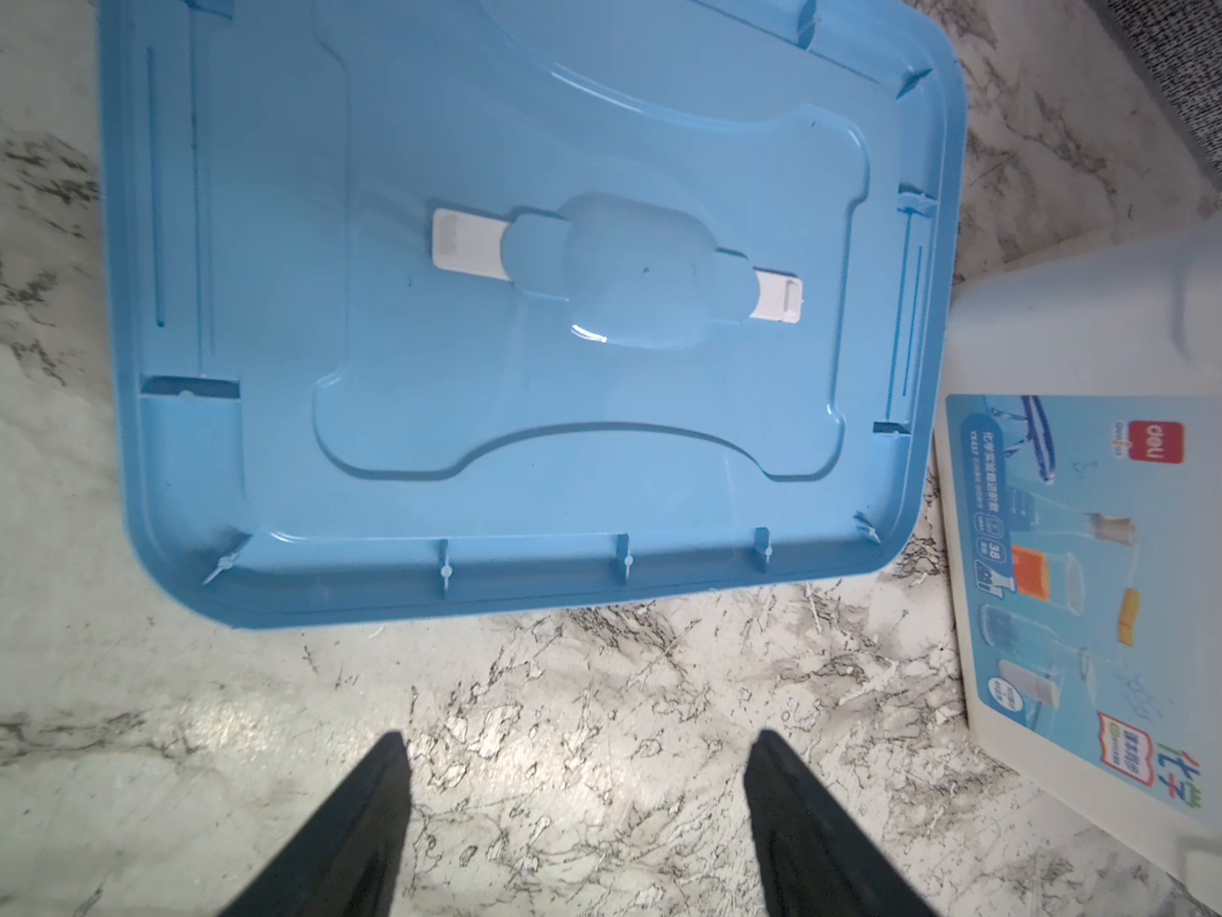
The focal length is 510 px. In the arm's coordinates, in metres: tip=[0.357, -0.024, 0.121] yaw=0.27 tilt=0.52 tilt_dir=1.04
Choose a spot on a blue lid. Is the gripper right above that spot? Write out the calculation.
Blue lid: at (531, 262)
Spot straight below the gripper: (461, 583)
Gap right in the picture ≈ 0.029 m
Gap up in the picture ≈ 0.111 m
Picture right, in the arm's axes = (cos(yaw), sin(yaw)) = (cos(0.27), sin(0.27)) = (0.964, 0.267)
Picture up, in the arm's axes = (-sin(yaw), cos(yaw)) = (-0.267, 0.964)
Move = gap right × picture right + gap up × picture up = 0.029 × (0.964, 0.267) + 0.111 × (-0.267, 0.964) = (-0.002, 0.115) m
Goal = tip + move = (0.357, -0.024) + (-0.002, 0.115) = (0.355, 0.091) m
Distance to move = √((-0.002)² + 0.115²) = 0.115 m
Lined up (within 0.02 m)? 0.115 ≥ 0.02, so no
